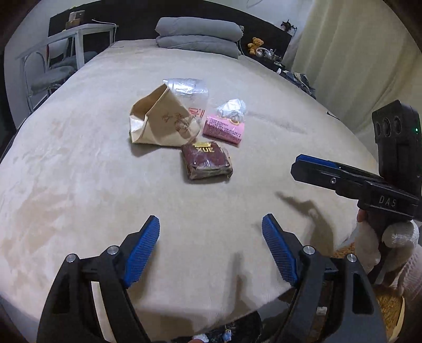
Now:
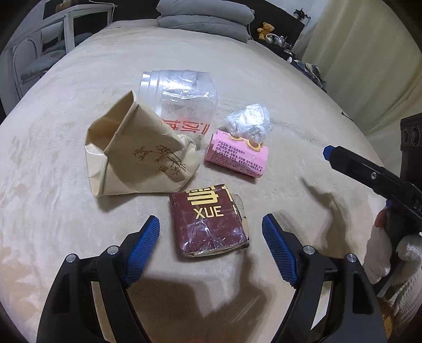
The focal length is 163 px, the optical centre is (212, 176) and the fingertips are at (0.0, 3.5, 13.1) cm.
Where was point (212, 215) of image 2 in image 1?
[207, 151]
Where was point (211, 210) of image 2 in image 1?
[207, 149]
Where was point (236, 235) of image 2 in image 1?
[222, 161]
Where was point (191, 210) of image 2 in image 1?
[194, 148]
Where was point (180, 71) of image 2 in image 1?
[185, 78]
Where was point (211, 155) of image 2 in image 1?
[206, 128]
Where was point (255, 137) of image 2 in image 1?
[235, 118]
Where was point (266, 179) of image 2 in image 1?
[245, 147]
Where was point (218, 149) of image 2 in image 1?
[210, 123]
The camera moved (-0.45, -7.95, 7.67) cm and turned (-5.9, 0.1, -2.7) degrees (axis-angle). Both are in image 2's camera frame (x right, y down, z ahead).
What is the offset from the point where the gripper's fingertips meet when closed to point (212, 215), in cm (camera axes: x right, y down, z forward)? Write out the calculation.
In image 1: (207, 151)
Lens distortion: small
Corrected for the turn = (207, 151) rotated by (5.9, -0.1, 2.7) degrees = (208, 133)
Parallax in y = 133 - 215 = -82 px
Pixels from centre = 133 - 176 = -43 px
Depth = (focal length · move down - pixels from centre · move ahead) / parallax = (163 · (-7.95) - (-43) · 7.67) / (-82) = (-1295.85 - (-329.81)) / (-82) = -966.04 / (-82) = 11.8 cm
Right of the camera = (x - centre x) · depth / focal length = (212 - 212) · 11.8 / 163 = 0.0 cm
Down from the camera = (y - centre y) · depth / focal length = (215 - 176) · 11.8 / 163 = 2.8 cm
Offset = (right, down, depth) - fingertips = (0.0, 2.8, 11.8) - (0.0, 3.5, 13.1) = (0.0, -0.7, -1.3) cm
Is that point where the fingertips would close? yes
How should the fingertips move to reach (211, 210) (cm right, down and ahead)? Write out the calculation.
In image 1: (207, 149)
Lens distortion: small
Corrected for the turn = (207, 149) rotated by (5.9, -0.1, 2.7) degrees = (208, 131)
Parallax in y = 131 - 210 = -79 px
Pixels from centre = 131 - 176 = -45 px
Depth = (focal length · move down - pixels from centre · move ahead) / parallax = (163 · (-7.95) - (-45) · 7.67) / (-79) = (-1295.85 - (-345.15)) / (-79) = -950.7 / (-79) = 12.0 cm
Right of the camera = (x - centre x) · depth / focal length = (211 - 212) · 12.0 / 163 = -0.1 cm
Down from the camera = (y - centre y) · depth / focal length = (210 - 176) · 12.0 / 163 = 2.5 cm
Offset = (right, down, depth) - fingertips = (-0.1, 2.5, 12.0) - (0.0, 3.5, 13.1) = (-0.1, -1.0, -1.1) cm
Is that point where the fingertips would close? maybe
